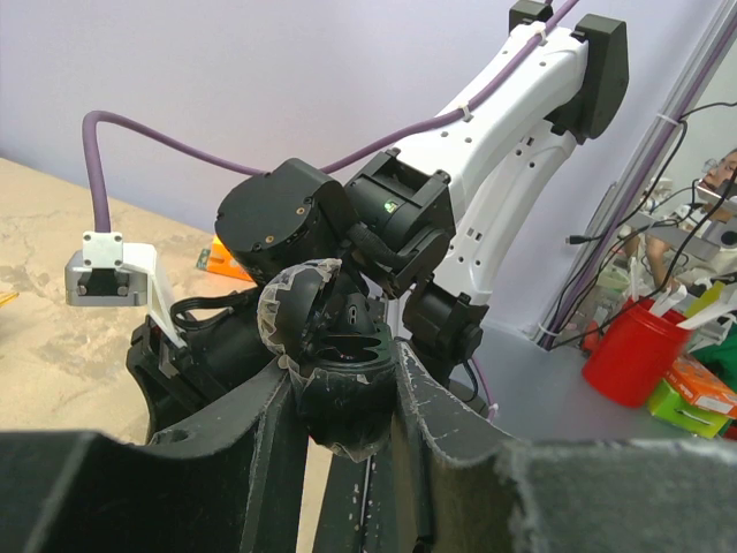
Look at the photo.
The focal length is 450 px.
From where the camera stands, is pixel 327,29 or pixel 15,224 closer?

pixel 15,224

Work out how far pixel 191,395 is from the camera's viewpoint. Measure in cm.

26.7

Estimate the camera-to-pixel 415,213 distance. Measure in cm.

29.5

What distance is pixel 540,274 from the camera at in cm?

79.5

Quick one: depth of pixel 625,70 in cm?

39.2

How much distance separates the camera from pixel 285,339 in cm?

10.4

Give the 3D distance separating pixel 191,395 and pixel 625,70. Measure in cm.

43.5

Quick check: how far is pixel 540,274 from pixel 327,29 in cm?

53.3

